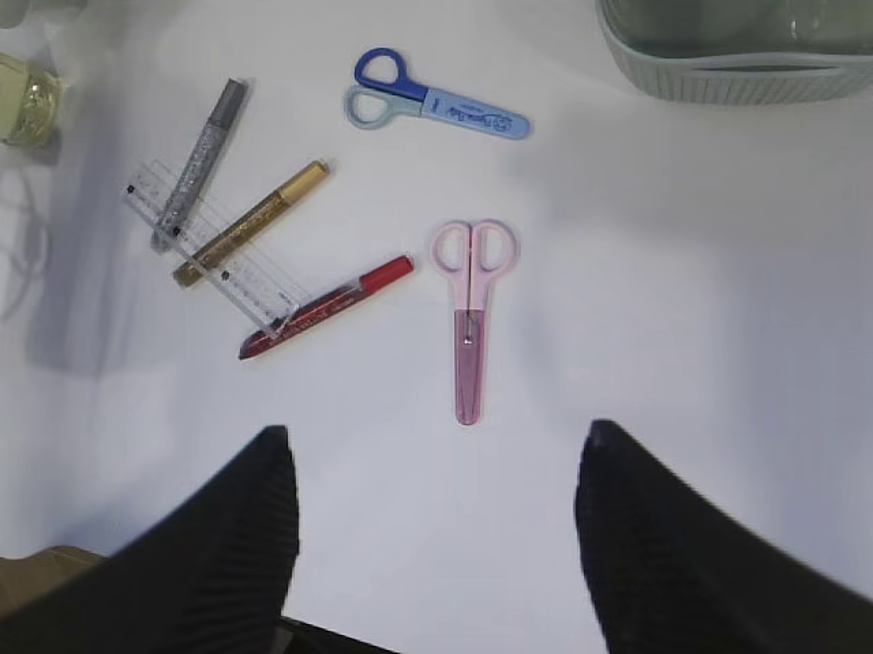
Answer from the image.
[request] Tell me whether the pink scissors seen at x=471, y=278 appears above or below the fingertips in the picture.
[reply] above
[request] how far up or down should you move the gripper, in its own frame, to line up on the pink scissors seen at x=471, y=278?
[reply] down 8.3 cm
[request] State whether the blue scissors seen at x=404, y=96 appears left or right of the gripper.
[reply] left
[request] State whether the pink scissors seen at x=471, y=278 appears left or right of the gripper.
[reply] right
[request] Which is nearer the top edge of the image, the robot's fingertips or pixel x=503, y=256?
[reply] pixel x=503, y=256
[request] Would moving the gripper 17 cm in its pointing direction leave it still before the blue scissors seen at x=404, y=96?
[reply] yes
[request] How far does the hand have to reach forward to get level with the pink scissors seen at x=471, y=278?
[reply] 27.6 cm
